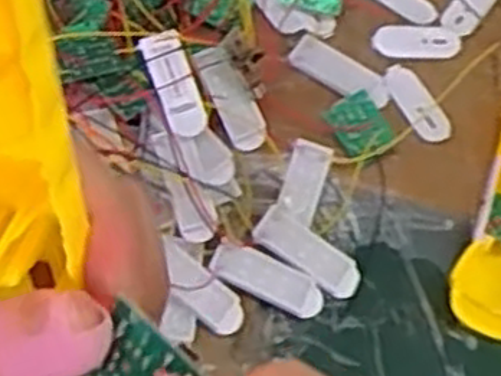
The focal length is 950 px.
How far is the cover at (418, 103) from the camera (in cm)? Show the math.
Opposite edges: (390, 67), (443, 142)
Actual size ≈ 5.1 cm
Apparent size = √((443 - 390)² + (142 - 67)²) = 92 px
Depth = focal length × actual size / apparent size = 950 × 5.1 / 92 = 52.7 cm
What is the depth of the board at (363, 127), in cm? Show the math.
Opposite edges: (343, 97), (373, 152)
Actual size ≈ 3.3 cm
Apparent size = √((373 - 343)² + (152 - 97)²) = 63 px
Depth = focal length × actual size / apparent size = 950 × 3.3 / 63 = 49.8 cm
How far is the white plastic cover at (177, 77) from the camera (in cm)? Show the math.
Opposite edges: (156, 34), (193, 136)
Actual size ≈ 5.6 cm
Apparent size = √((193 - 156)² + (136 - 34)²) = 109 px
Depth = focal length × actual size / apparent size = 950 × 5.6 / 109 = 48.8 cm
